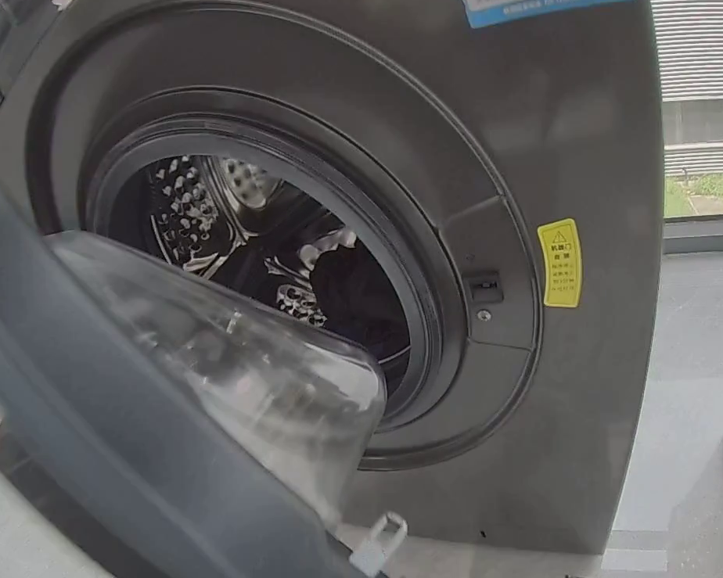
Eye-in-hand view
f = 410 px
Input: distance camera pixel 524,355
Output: Approx. 0.255 metres.
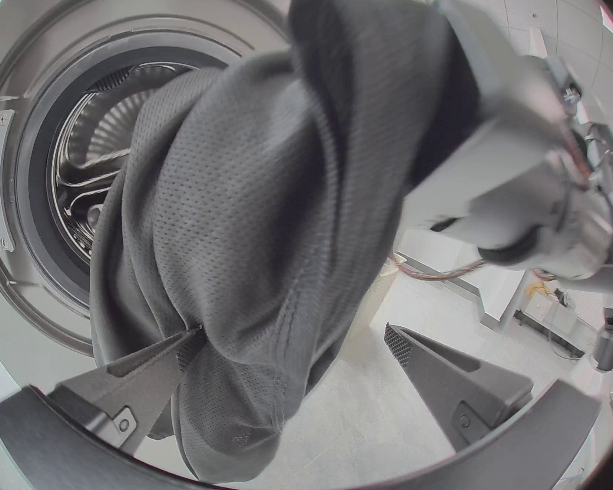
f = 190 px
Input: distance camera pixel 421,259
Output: Approx. 2.232 metres.
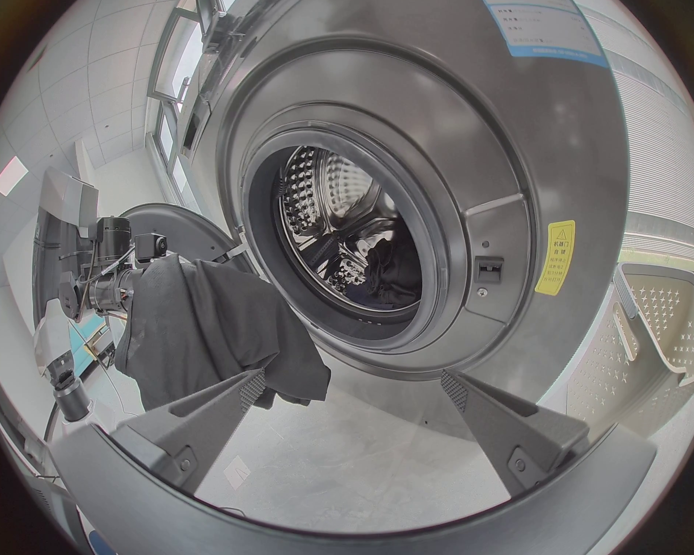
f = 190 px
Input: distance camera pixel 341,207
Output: Approx. 0.542 metres.
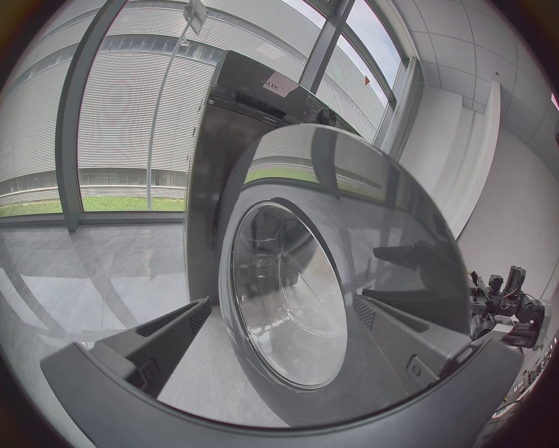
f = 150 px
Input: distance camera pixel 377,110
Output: Approx. 1.407 metres.
